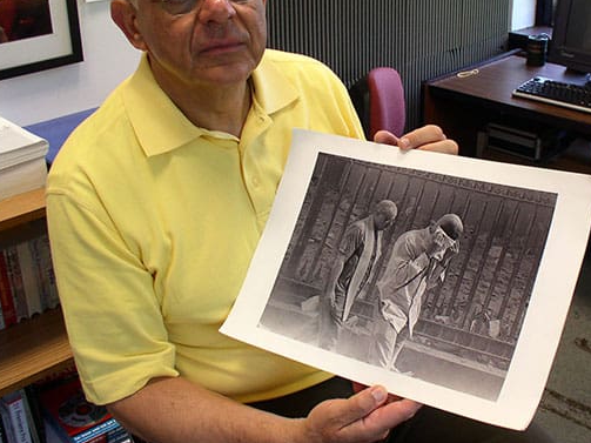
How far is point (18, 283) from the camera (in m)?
1.652
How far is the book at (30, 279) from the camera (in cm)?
167.8
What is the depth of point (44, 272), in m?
1.696
